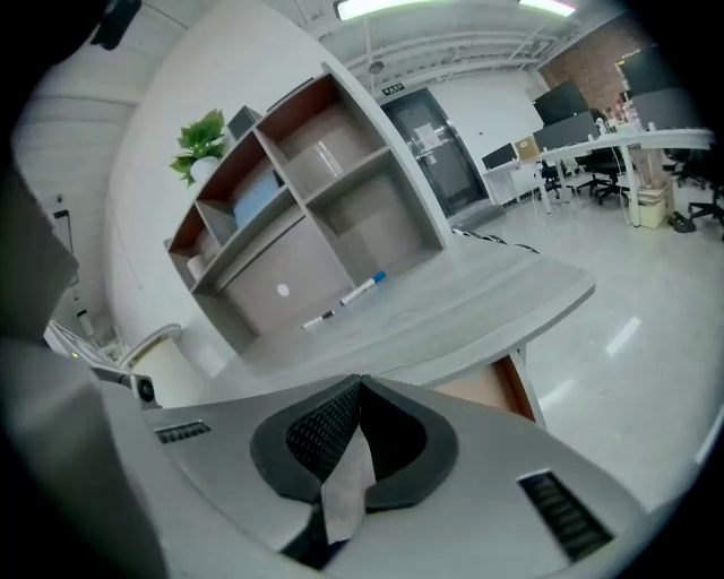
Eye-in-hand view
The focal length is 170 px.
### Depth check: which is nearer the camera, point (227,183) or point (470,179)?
Point (227,183)

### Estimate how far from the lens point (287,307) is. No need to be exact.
66 centimetres

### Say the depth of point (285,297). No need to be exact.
65 centimetres

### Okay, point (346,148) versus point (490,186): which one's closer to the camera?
Point (346,148)

